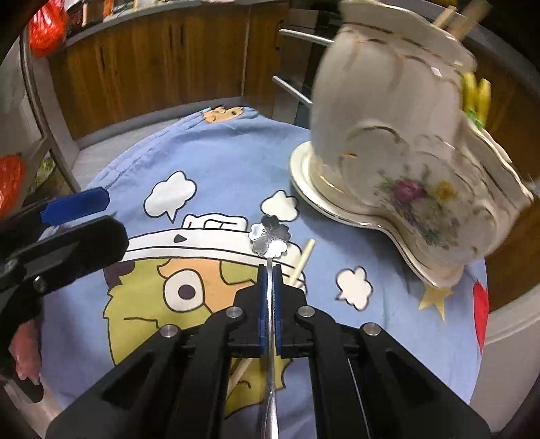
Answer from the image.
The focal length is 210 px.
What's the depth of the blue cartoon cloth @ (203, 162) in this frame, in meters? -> About 0.17 meters.
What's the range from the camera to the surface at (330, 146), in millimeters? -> About 111 millimeters.
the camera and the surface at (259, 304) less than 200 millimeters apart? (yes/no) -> Yes.
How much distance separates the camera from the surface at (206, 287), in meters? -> About 0.12 meters.
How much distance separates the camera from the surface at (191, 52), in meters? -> About 0.81 meters.
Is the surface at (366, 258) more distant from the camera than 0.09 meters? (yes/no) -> Yes.
